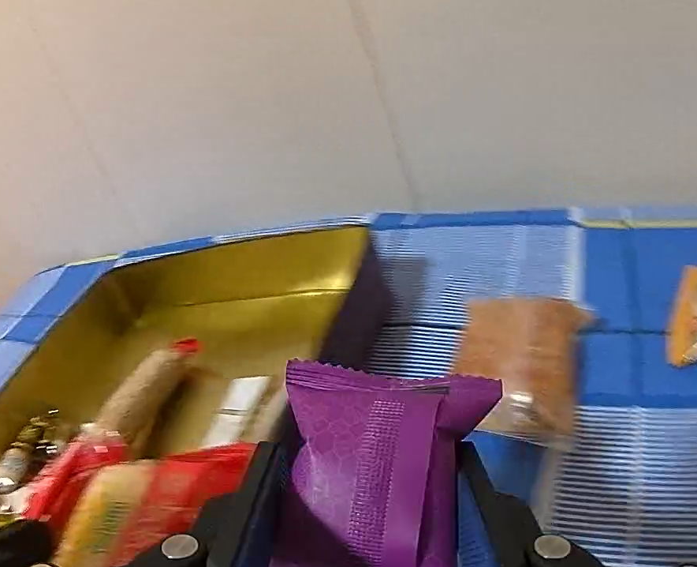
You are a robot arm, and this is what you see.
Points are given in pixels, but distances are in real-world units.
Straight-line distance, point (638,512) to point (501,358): 98 mm.
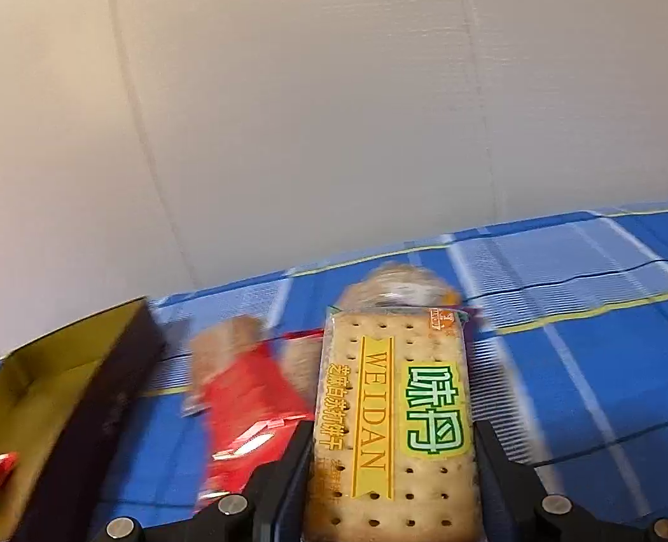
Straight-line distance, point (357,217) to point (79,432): 360 mm.
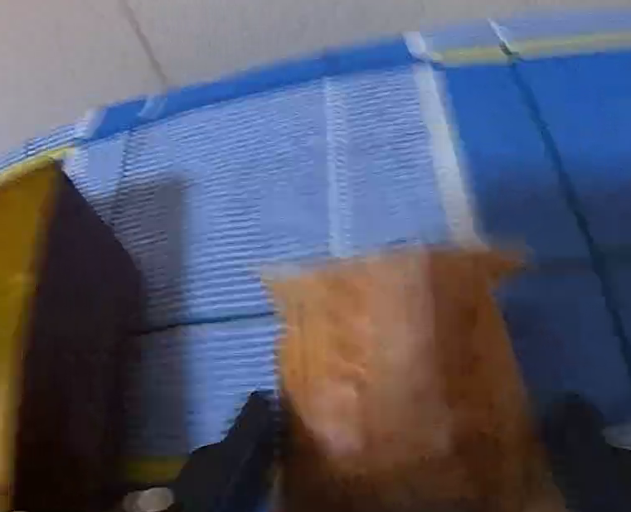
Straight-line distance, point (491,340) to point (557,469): 34 mm.
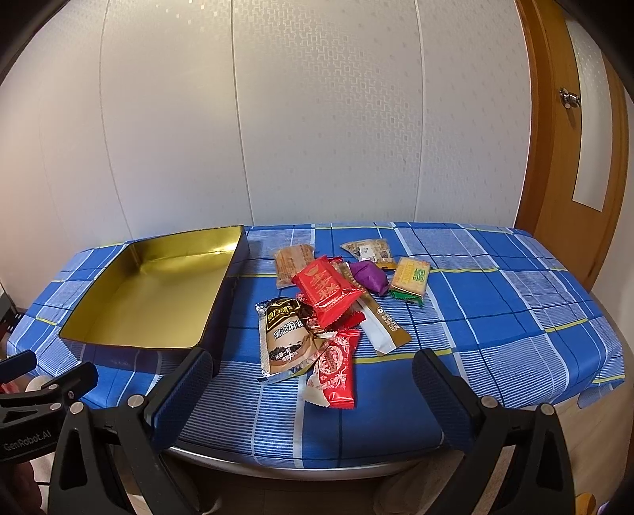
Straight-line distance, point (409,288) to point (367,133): 342 mm.
